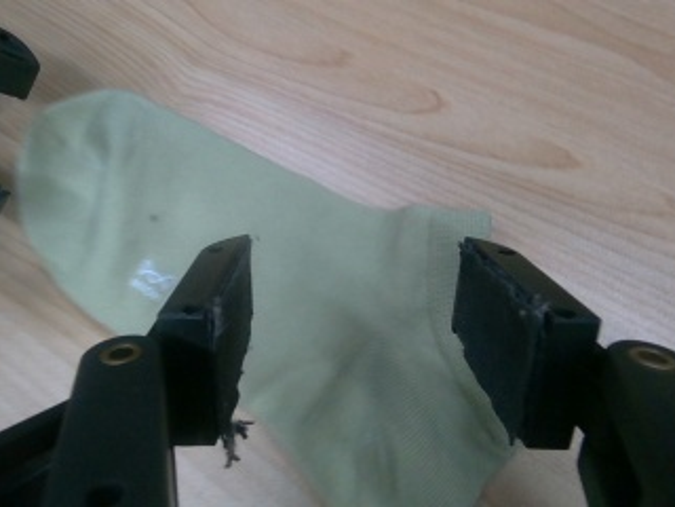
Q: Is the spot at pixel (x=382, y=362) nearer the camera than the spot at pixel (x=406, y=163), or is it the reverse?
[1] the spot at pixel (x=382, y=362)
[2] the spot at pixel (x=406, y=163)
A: [1]
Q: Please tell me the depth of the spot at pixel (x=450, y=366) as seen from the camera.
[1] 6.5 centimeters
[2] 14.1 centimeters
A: [2]
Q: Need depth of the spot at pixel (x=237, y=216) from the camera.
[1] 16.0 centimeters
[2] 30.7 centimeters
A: [1]
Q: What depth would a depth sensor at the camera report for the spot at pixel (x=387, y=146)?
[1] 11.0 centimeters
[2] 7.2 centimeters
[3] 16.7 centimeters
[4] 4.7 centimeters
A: [3]
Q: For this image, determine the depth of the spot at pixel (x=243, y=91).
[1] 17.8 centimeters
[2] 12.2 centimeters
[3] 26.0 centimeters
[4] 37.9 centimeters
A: [1]
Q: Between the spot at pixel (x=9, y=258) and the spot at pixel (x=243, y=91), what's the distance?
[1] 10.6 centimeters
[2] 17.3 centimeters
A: [1]
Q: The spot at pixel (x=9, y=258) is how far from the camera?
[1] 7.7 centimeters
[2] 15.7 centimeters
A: [2]
